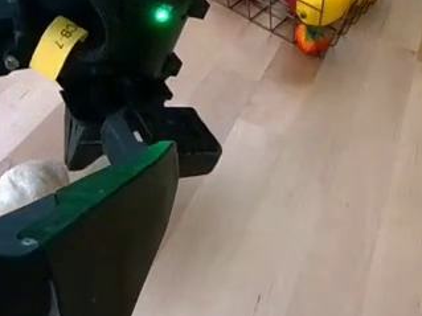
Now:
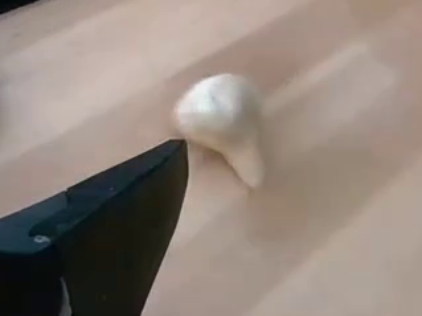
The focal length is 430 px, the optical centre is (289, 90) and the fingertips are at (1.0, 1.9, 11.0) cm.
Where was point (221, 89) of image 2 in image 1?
[20, 175]
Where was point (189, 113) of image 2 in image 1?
out of view
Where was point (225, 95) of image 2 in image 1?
[24, 179]
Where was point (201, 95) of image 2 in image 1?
[3, 186]
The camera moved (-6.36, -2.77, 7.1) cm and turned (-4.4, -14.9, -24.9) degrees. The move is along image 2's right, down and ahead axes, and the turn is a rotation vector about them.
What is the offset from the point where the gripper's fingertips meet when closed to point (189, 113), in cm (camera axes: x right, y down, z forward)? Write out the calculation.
In image 1: out of view, so can't triangulate
Estimated depth ≈ 23.4 cm
Right of the camera = (x − centre x) × depth / focal length = (189 − 289) × 23.4 / 430 = -5.4 cm
Down from the camera = (y − centre y) × depth / focal length = (113 − 90) × 23.4 / 430 = 1.3 cm
Offset = (right, down, depth) − fingertips = (-5.4, 1.3, 23.4) − (1.0, 1.9, 11.0) = (-6.4, -0.6, 12.4) cm
Between the fingers? no
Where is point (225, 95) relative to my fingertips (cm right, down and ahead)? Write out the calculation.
In image 1: (24, 179)
Lens distortion: small
With the camera's turn undone = (24, 179) rotated by (4.4, 14.9, 24.9) degrees = (153, 55)
Disparity in x = 153 − 225 = -72 px
Pixels from centre = 153 − 289 = -136 px
Depth = (focal length × move right − pixels from centre × move ahead) / disparity = (430 × (-6.36) − (-136) × 7.1) / (-72) = (-2734.8 − (-965.6)) / (-72) = -1769.2 / (-72) = 24.6 cm
Right of the camera = (x − centre x) × depth / focal length = (225 − 289) × 24.6 / 430 = -3.7 cm
Down from the camera = (y − centre y) × depth / focal length = (95 − 90) × 24.6 / 430 = 0.3 cm
Offset = (right, down, depth) − fingertips = (-3.7, 0.3, 24.6) − (1.0, 1.9, 11.0) = (-4.7, -1.6, 13.6) cm
Between the fingers? no
